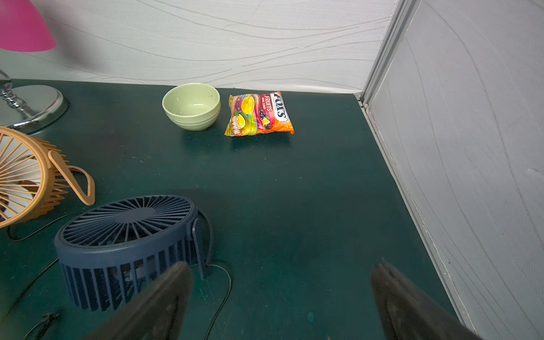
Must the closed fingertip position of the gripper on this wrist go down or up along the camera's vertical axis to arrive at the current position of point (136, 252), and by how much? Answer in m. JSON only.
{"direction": "down", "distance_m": 0.026}

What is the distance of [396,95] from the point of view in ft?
1.66

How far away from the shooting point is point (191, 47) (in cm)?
49.8

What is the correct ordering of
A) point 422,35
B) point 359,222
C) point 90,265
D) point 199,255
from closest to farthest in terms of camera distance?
point 90,265 → point 199,255 → point 359,222 → point 422,35

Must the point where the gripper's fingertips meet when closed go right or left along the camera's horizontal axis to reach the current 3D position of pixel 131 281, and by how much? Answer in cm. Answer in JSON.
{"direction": "left", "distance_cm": 16.1}

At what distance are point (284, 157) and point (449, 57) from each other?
1.189 feet

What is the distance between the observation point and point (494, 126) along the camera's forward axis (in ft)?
0.95

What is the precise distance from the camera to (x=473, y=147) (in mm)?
318

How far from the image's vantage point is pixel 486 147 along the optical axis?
29.9cm

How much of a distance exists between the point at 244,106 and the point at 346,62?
0.33m

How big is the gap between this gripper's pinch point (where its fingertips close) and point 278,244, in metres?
0.23

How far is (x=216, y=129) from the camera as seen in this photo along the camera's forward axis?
1.522 feet

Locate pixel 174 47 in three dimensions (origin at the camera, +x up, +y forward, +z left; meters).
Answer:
(0.290, 0.495, 0.267)

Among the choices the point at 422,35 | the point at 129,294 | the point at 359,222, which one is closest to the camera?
the point at 129,294

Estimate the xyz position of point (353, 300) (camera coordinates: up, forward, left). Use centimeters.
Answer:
(-18.3, 28.0, -11.2)

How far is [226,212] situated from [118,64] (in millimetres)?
507

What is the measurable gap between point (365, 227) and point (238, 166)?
27.0 centimetres

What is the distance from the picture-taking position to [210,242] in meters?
0.30

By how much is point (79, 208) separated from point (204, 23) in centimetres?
44.7

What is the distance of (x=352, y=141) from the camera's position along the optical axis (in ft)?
1.57

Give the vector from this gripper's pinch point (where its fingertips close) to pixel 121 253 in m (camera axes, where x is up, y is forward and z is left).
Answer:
(-0.025, 0.084, 0.150)

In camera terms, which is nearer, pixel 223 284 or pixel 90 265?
pixel 90 265

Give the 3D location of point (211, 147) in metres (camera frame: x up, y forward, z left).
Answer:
(0.040, 0.430, 0.147)

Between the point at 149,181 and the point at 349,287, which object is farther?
the point at 149,181

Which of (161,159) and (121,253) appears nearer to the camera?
(121,253)

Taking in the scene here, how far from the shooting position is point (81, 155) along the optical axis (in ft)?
1.28

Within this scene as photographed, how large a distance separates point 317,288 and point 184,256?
0.19 metres
